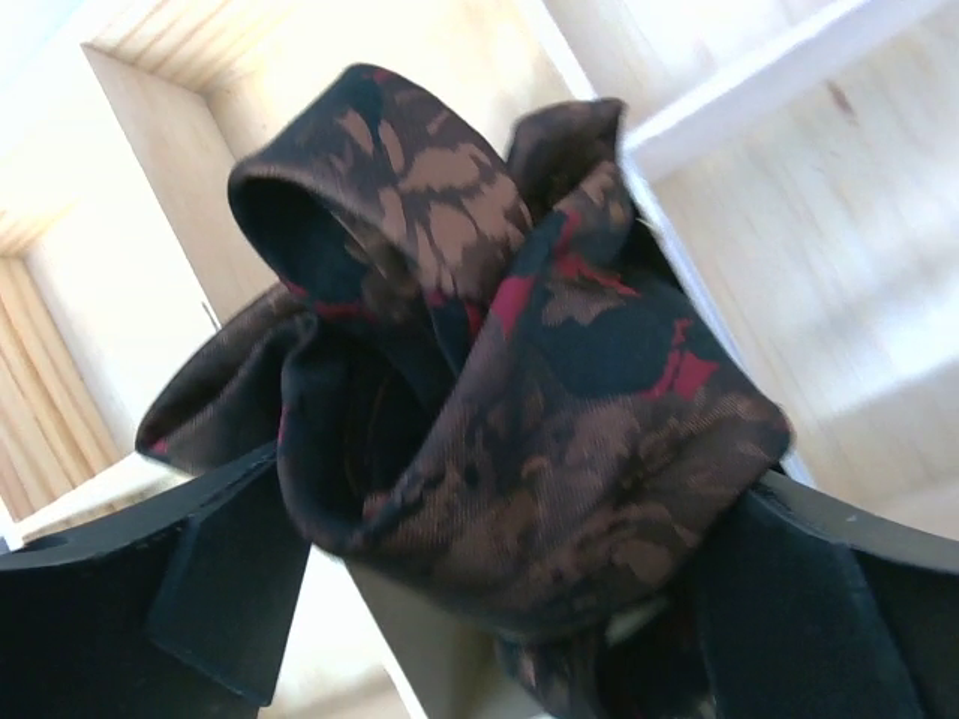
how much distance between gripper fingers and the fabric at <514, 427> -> My estimate: 0.057 metres.
